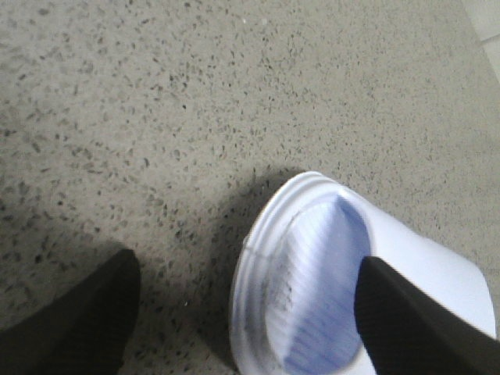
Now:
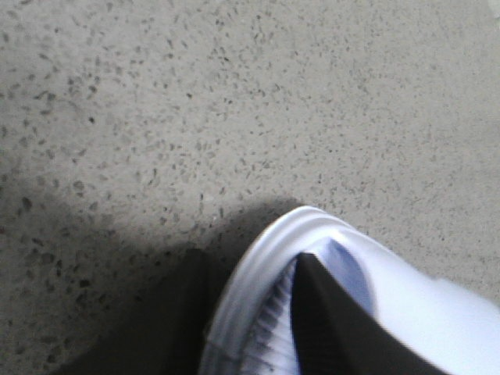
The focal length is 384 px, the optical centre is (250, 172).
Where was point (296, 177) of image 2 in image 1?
[321, 162]
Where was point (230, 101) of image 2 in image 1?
[272, 99]
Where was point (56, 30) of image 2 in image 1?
[162, 42]
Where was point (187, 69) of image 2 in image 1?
[243, 73]
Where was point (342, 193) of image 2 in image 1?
[356, 179]
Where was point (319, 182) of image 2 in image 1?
[338, 168]
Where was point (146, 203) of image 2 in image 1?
[218, 170]
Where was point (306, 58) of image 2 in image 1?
[327, 69]
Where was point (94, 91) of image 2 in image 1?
[185, 86]
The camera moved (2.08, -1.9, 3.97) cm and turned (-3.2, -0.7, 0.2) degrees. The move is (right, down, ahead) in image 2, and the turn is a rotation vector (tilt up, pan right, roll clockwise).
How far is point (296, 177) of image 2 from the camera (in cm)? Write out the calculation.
In image 1: (321, 162)
Lens distortion: small
Without the rotation = (321, 162) rotated by (3.2, 0.7, -0.2) degrees = (326, 140)
Disparity in y = 140 − 177 = -37 px
Pixels from centre = 140 − 172 = -32 px
Depth = (focal length × move down − pixels from centre × move ahead) ÷ disparity = (384 × (-1.9) − (-32) × 3.97) ÷ (-37) = (-729.6 − (-127.04)) ÷ (-37) = -602.56 ÷ (-37) = 16.3 cm
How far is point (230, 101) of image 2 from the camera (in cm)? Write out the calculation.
In image 1: (272, 99)
Lens distortion: small
Without the rotation = (272, 99) rotated by (3.2, 0.7, -0.2) degrees = (277, 76)
Disparity in x = 277 − 230 = 47 px
Pixels from centre = 277 − 250 = 27 px
Depth = (focal length × move right − pixels from centre × move ahead) ÷ disparity = (384 × 2.08 − 27 × 3.97) ÷ 47 = (798.72 − 107.19) ÷ 47 = 691.53 ÷ 47 = 14.7 cm
